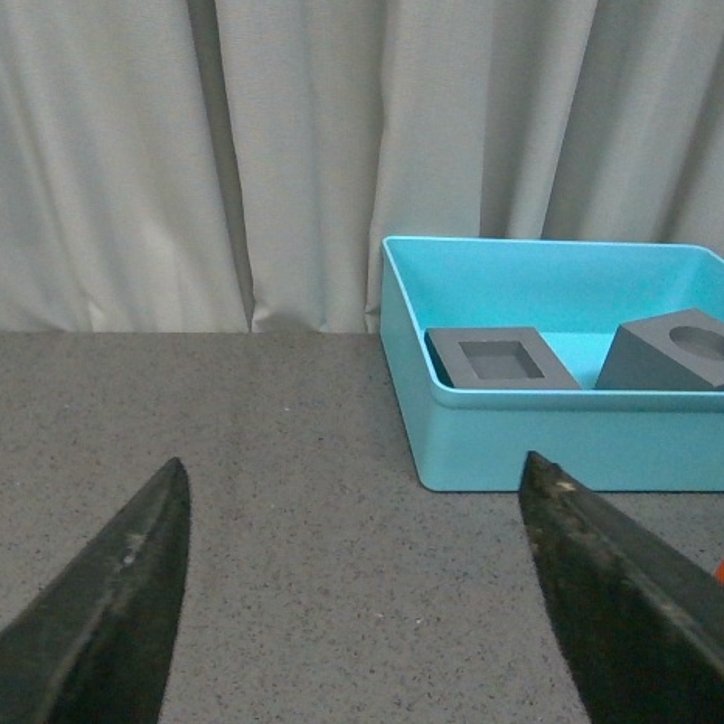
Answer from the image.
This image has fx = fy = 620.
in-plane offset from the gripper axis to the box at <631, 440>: 22.8 cm to the right / 19.3 cm down.
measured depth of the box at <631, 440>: 42.4 cm.
